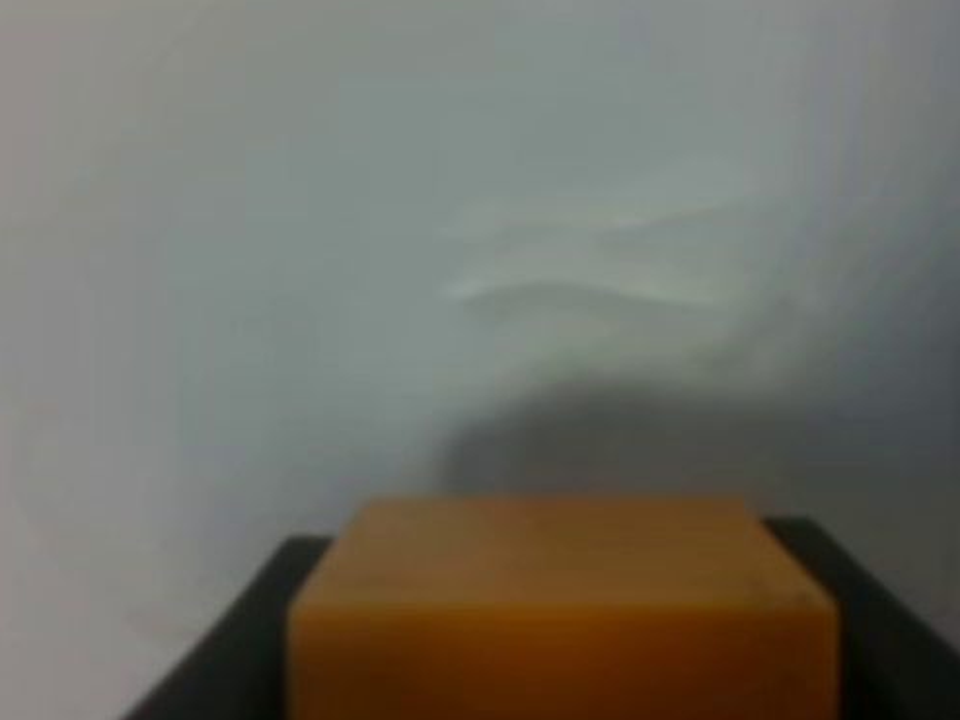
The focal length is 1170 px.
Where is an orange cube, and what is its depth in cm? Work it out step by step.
Position in the image: (462, 625)
Opposite edges: (289, 626), (836, 626)
Apparent size = 836 − 289 = 547 px
Actual size ≈ 4.4 cm
Distance from the camera = focal length × actual size / apparent size = 1170 × 4.4 / 547 = 9.4 cm
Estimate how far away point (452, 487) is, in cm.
15.1
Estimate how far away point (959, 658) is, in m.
0.093
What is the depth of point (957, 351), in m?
0.133
